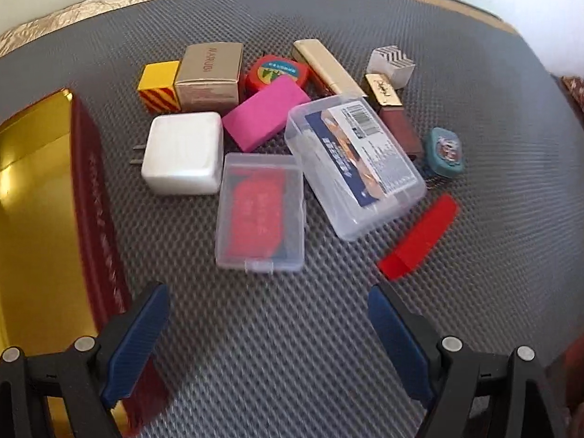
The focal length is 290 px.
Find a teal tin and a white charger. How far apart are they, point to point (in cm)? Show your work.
Teal tin: at (443, 150), depth ≈ 19.1 cm
White charger: at (185, 152), depth ≈ 17.2 cm
Gap across the image ≈ 18.7 cm
Depth gap = 19.1 - 17.2 = 1.9 cm
Straight-line distance = sqrt(gap across the image^2 + depth gap^2) = sqrt(18.7^2 + 1.9^2) = 18.8 cm
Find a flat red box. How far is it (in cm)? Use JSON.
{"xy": [419, 238], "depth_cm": 15.6}
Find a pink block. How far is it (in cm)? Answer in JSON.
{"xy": [266, 113], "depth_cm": 19.1}
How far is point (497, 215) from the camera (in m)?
0.19
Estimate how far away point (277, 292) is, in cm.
16.7
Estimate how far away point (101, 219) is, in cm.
15.9
